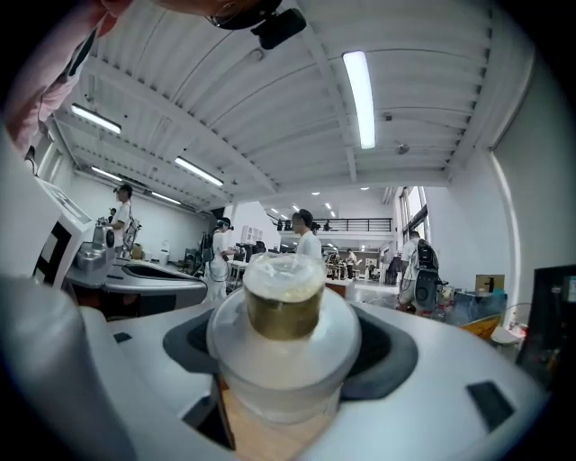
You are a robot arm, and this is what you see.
1. Between the surface at <165, 250> and the surface at <200, 137>, which is at greater depth? Tell me briefly.
The surface at <165, 250> sits farther back.
2. For this image, determine the depth of the surface at <309, 122>. In metres, please. Tell me briefly.
Roughly 1.48 meters.
3. How much distance separates the camera from the surface at <246, 148>? In metres, please. Tell me briefly.
About 2.04 meters.
4. please estimate depth for the surface at <334, 184>
In metres, please. Tell me briefly.
About 2.52 meters.
5. From the camera's point of view, is the surface at <290, 157> more than 3 meters away?
No.
6. Depth estimate for the surface at <273, 154>, please. In metres, please. Tell me briefly.
Around 2.16 meters.
